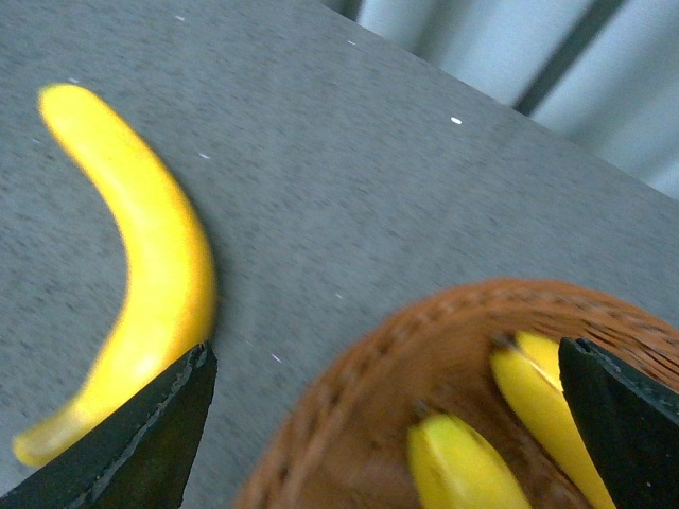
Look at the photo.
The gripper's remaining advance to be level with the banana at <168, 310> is 7.1 centimeters.
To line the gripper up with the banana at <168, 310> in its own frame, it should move 8.2 centimeters to the left and 4.0 centimeters down.
